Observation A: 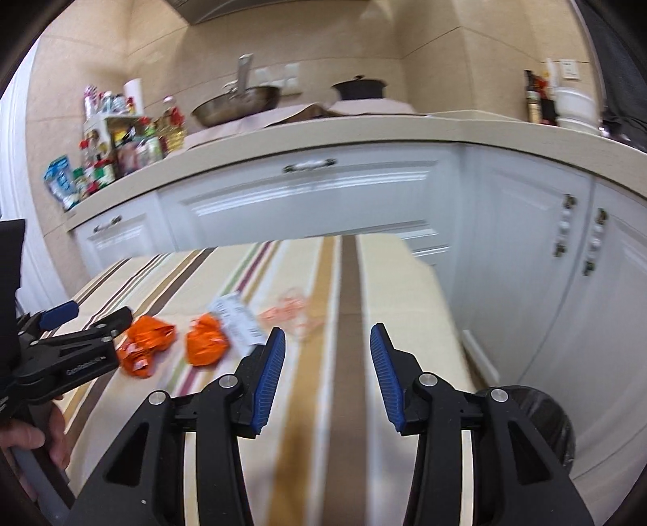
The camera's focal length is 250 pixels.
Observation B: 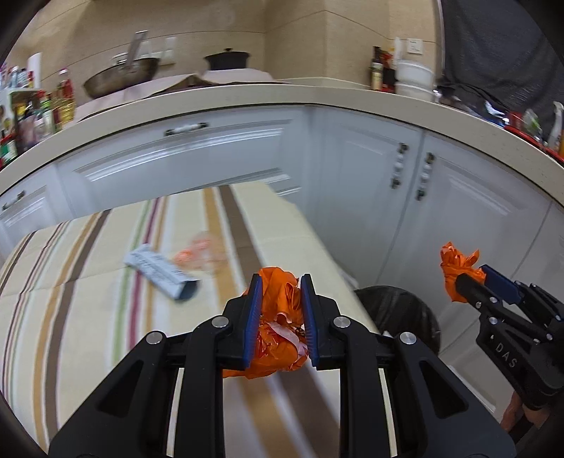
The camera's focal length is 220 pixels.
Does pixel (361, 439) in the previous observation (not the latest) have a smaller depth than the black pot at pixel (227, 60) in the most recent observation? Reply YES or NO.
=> YES
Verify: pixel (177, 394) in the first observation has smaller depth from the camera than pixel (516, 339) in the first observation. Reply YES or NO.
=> YES
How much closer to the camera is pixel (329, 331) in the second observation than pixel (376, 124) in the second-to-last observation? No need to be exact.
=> 41 cm
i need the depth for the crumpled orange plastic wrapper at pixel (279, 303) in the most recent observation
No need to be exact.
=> 11 cm
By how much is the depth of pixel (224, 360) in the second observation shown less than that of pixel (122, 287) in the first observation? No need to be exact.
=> 33 cm
